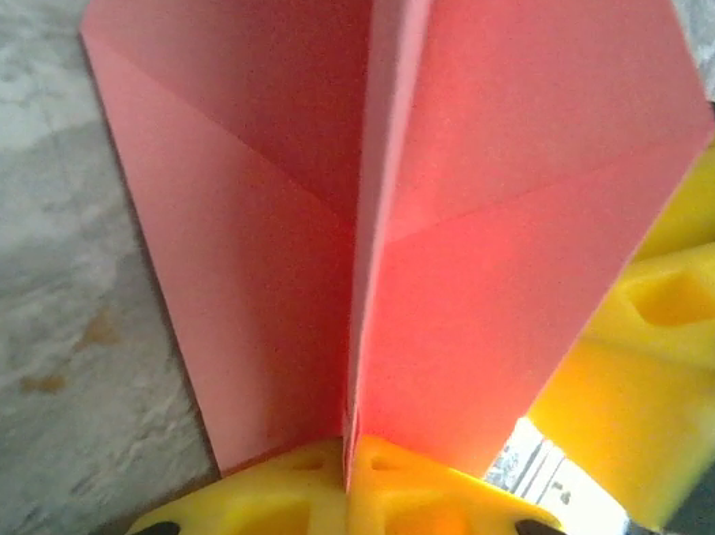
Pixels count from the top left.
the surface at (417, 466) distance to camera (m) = 0.077
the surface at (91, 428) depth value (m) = 0.063
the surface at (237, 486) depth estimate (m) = 0.071
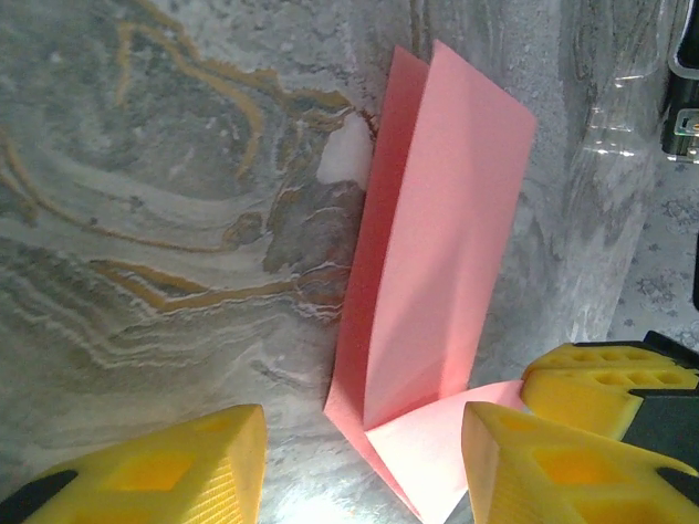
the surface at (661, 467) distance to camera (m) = 0.061
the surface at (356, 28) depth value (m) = 0.096
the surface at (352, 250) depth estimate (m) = 0.116
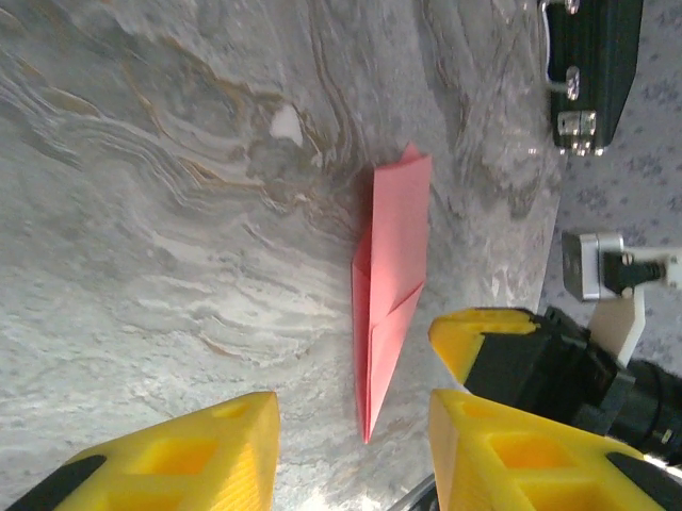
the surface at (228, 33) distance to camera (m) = 0.172
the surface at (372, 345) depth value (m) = 0.286
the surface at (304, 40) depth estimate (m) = 0.204
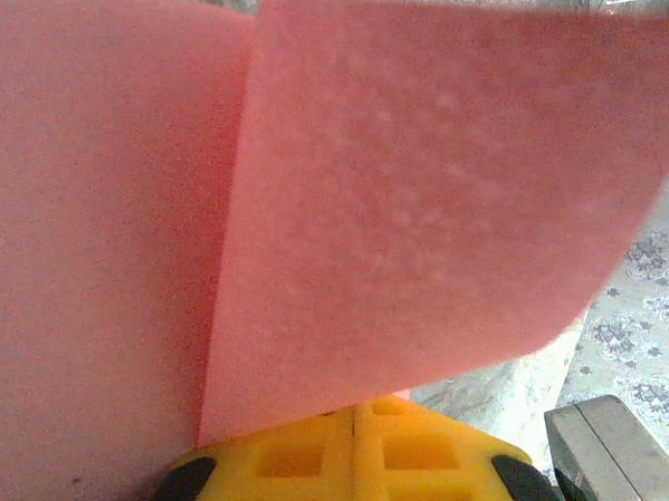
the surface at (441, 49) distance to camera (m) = 0.036
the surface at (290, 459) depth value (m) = 0.068
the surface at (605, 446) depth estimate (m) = 0.122
